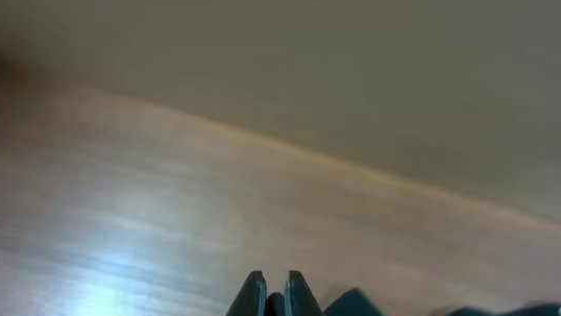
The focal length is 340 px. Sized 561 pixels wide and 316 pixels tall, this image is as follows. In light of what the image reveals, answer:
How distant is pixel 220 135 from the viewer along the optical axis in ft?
1.71

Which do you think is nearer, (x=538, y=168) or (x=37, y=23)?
(x=538, y=168)

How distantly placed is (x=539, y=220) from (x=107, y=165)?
0.63m

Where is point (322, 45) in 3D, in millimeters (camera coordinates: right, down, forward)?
(46, -124, 376)

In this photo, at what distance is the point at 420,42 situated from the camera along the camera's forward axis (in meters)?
0.34

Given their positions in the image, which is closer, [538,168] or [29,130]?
[538,168]

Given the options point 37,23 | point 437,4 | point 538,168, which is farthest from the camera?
point 37,23

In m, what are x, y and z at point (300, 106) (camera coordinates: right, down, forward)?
(0.027, -0.069, 0.461)

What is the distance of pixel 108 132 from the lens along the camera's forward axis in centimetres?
50.2

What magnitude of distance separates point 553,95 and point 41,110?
666mm

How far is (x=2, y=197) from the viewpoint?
0.42 meters

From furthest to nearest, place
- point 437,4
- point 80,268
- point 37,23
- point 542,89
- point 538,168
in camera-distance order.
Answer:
point 37,23 > point 538,168 > point 80,268 > point 542,89 > point 437,4

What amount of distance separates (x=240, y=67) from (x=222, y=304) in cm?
28.8

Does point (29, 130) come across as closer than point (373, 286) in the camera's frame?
No

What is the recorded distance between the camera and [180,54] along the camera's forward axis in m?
0.45

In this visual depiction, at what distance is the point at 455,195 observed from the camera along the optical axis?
0.50 m

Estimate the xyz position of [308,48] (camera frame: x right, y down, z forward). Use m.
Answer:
(0.031, -0.123, 0.385)

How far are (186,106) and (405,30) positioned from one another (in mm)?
335

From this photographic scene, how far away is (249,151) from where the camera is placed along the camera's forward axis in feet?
1.68

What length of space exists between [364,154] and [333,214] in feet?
0.34

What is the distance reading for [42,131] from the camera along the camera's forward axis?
1.606 ft

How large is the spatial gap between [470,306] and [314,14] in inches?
15.42

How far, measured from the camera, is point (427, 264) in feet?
1.43
